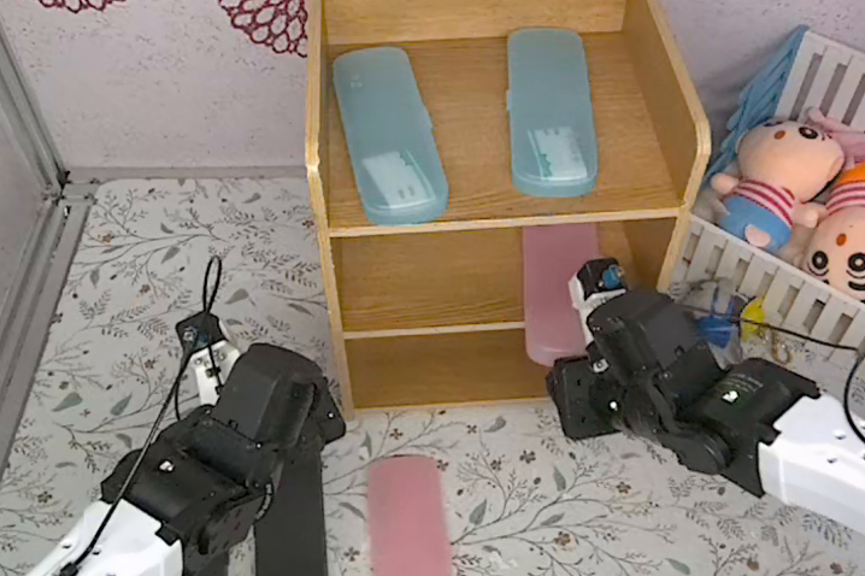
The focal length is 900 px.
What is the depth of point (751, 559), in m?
0.90
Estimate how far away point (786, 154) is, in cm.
104.9
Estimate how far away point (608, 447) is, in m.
0.98
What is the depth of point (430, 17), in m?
0.89
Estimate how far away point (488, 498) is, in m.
0.94
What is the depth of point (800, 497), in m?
0.57
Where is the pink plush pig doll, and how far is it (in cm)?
(782, 165), 105.0 cm
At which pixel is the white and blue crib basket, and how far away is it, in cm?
(848, 194), 103.7 cm
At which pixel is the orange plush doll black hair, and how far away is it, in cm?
(858, 246), 97.3 cm
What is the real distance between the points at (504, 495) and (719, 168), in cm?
49.5
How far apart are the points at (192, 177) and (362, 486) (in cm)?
52.5
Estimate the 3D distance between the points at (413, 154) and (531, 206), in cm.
11.2
